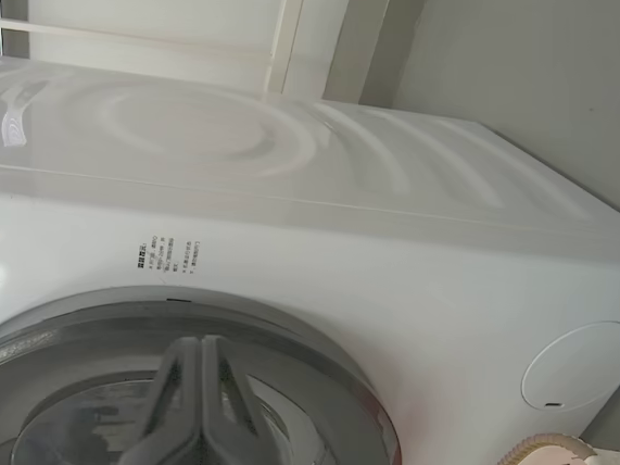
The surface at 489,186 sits 59.8cm from the camera.
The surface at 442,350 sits 46.5cm from the camera.
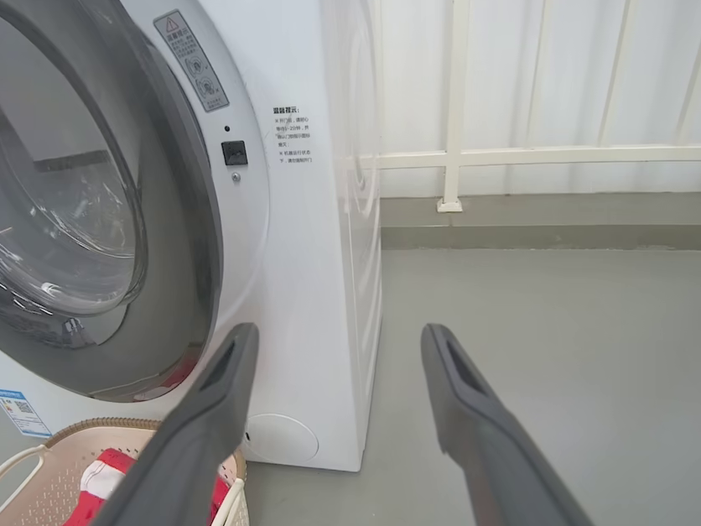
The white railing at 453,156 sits 119.0cm from the camera.
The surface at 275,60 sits 32.3cm from the camera.
